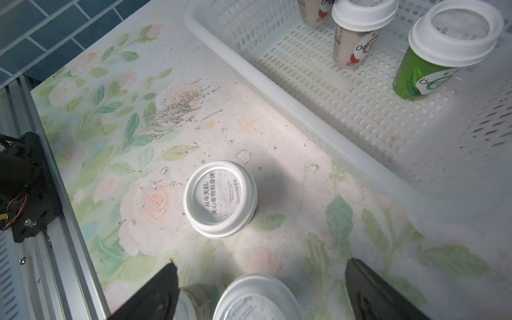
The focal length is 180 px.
quick one: does the tan yogurt at x=352, y=42 move right or left to get to the green yogurt at x=448, y=30?
right
Gripper should back off from the tan yogurt at x=352, y=42. Down or up in the image?
down
